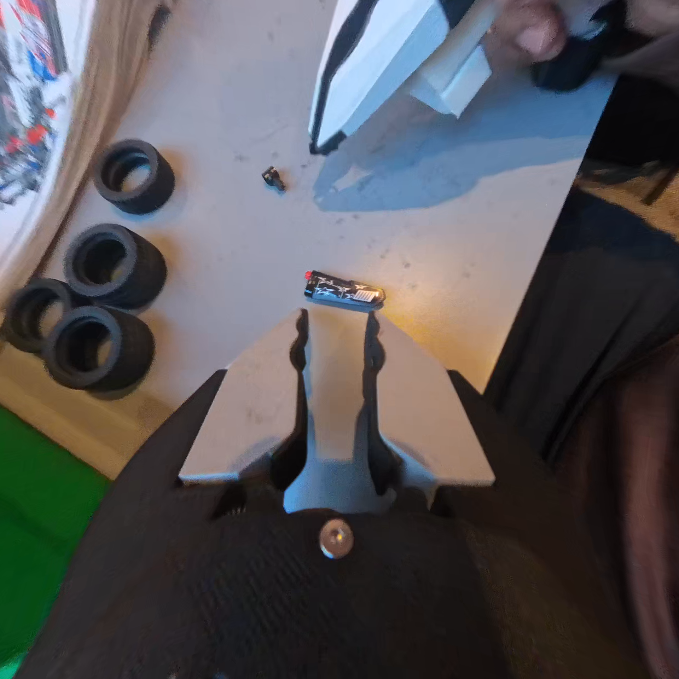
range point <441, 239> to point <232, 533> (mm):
160
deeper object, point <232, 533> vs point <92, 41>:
point <92, 41>
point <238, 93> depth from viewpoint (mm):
187
